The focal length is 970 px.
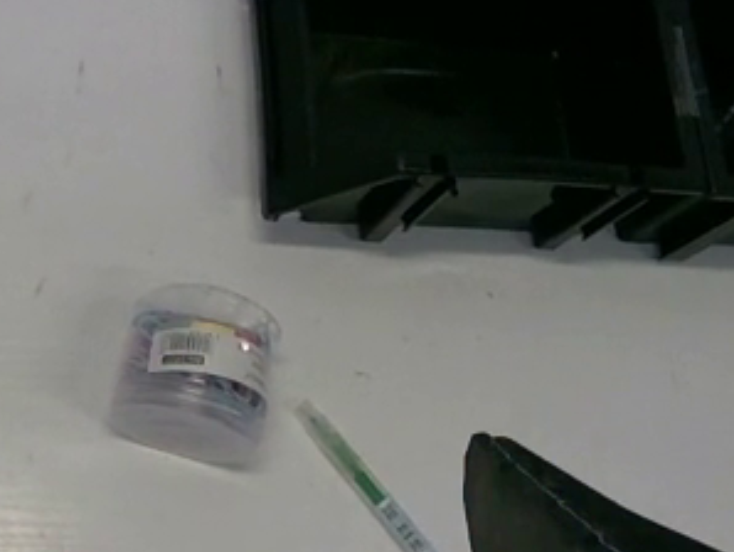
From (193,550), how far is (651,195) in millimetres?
240

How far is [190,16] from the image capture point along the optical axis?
0.459 metres

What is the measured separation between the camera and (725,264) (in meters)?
0.521

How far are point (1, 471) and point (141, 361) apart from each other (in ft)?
0.236

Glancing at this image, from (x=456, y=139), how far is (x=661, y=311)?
0.131 m

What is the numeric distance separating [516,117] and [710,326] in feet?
0.465

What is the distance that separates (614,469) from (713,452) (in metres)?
0.055

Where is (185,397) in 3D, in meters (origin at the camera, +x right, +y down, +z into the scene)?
(-0.066, 0.045, 0.347)

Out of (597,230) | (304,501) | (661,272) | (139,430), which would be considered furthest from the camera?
(661,272)

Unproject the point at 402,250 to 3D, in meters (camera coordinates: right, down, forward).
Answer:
(0.015, -0.011, 0.456)

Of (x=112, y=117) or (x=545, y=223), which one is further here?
(x=545, y=223)

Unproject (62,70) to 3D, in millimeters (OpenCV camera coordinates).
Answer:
(-136, -92, 426)

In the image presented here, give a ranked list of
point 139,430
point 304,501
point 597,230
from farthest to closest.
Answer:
point 597,230
point 304,501
point 139,430

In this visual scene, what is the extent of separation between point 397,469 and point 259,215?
12.8 centimetres

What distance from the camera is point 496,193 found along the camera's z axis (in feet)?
1.357

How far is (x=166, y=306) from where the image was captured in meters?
0.374

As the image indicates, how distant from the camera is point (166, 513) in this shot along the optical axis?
0.376 metres

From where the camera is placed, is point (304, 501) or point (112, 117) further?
point (112, 117)

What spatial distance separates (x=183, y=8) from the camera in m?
0.459

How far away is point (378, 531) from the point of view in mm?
405

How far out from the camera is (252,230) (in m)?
0.432

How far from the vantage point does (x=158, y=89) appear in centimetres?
44.0
